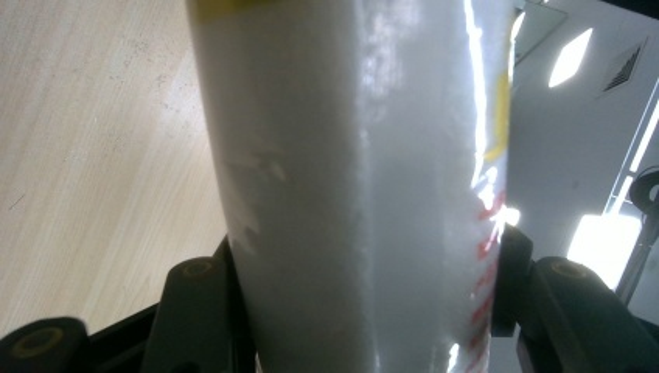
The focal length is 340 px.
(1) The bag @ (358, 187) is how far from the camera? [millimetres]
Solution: ~56 mm
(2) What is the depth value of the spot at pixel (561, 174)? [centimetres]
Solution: ~166.5 cm
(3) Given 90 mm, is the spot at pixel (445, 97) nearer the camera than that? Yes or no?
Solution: yes
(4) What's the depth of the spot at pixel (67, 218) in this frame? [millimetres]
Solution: ~191 mm
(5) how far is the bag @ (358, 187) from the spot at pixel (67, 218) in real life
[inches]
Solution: ~8.1 in
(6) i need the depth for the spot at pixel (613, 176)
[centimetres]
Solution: ~156.8 cm
